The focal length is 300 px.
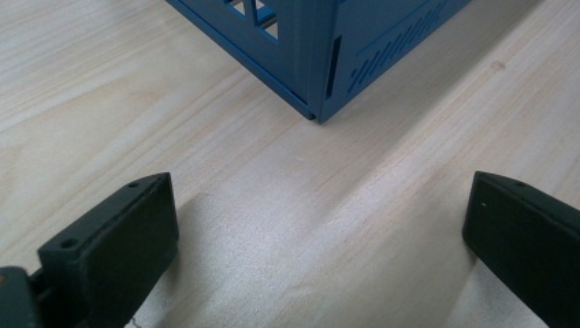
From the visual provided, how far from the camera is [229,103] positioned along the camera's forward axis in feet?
0.406

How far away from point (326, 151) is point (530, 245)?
67mm

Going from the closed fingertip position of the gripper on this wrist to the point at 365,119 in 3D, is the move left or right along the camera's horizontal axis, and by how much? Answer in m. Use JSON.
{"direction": "right", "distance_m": 0.021}

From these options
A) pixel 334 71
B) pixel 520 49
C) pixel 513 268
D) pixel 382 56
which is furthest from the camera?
pixel 520 49

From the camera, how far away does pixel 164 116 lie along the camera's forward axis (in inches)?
4.75

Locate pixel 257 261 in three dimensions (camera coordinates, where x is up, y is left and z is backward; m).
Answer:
(-0.031, 0.010, -0.095)

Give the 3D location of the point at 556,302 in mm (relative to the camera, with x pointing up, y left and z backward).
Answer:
(-28, -54, -60)

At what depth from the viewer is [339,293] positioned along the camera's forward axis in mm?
91

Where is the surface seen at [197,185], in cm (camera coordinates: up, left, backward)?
(-0.8, 3.3, -10.7)

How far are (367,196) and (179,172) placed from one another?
2.70 inches

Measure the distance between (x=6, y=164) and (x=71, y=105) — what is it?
1.24 inches

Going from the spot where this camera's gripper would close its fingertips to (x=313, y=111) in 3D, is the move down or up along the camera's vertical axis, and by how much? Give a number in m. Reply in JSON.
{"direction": "up", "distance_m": 0.027}

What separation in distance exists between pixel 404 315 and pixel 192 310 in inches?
2.50

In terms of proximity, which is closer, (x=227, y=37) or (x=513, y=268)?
(x=513, y=268)

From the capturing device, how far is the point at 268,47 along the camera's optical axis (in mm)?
109

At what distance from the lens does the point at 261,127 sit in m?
0.118

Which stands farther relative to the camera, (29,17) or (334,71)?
(29,17)

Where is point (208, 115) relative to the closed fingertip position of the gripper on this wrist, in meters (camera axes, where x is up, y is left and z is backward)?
(0.027, 0.043, -0.007)

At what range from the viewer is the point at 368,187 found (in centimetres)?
10.7

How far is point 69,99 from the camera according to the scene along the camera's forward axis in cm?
12.5

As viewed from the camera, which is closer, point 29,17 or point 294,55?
point 294,55

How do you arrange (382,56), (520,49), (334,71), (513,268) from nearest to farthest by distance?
(513,268) < (334,71) < (382,56) < (520,49)

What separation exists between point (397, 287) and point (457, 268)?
21mm

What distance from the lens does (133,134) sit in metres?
0.117

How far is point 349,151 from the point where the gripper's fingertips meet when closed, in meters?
0.018

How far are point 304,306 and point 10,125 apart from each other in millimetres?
134

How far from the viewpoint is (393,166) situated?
111 millimetres
